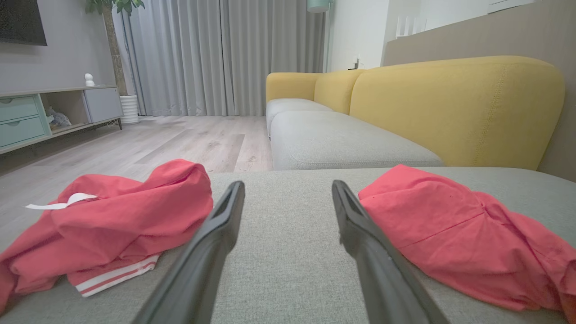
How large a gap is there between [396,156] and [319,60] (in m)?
3.331

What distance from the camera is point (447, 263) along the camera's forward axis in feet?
0.699

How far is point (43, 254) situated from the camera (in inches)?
7.57

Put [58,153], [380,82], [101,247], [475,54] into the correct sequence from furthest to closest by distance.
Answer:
[58,153] → [380,82] → [475,54] → [101,247]

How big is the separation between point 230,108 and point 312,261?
372.9 centimetres

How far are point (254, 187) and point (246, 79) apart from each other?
3.500 m

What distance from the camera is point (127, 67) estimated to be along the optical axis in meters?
3.212

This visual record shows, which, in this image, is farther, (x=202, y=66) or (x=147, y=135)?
(x=202, y=66)

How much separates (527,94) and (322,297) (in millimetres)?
871

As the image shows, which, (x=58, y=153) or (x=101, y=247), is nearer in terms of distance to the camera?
(x=101, y=247)

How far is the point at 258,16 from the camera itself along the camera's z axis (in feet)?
10.547

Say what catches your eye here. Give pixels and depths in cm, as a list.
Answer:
- yellow-backed grey fabric sofa [450, 112]: 77.7 cm

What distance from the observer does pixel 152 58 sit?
10.637ft

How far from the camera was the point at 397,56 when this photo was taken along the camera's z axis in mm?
1604

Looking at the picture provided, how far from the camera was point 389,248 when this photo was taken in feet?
0.225

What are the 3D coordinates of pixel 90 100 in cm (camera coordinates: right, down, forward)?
(-189.3, -68.4, 203.0)

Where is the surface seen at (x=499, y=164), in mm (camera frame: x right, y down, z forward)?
(694, -24, 694)

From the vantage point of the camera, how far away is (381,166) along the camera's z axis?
70.4 centimetres
